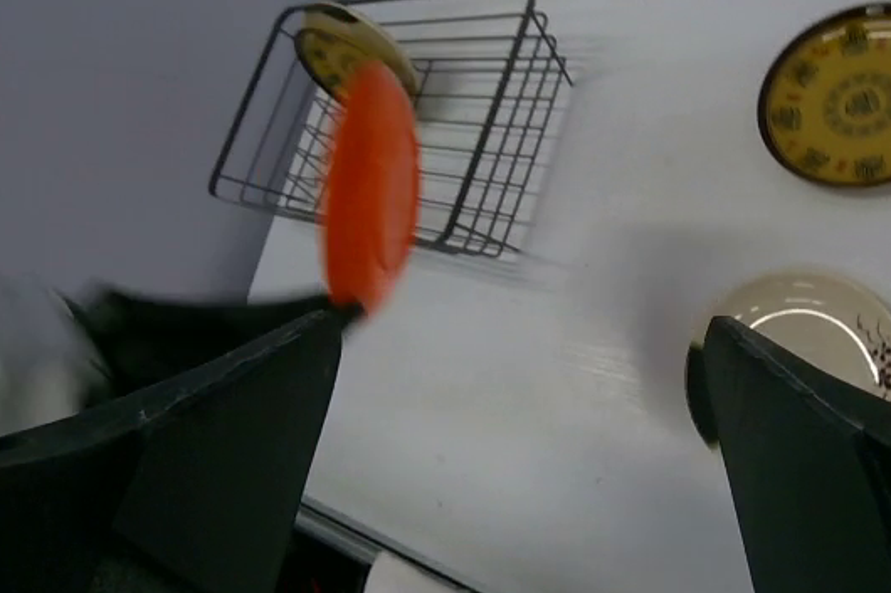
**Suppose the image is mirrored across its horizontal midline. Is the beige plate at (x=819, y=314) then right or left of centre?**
Right

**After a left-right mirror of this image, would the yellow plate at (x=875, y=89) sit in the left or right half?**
Left

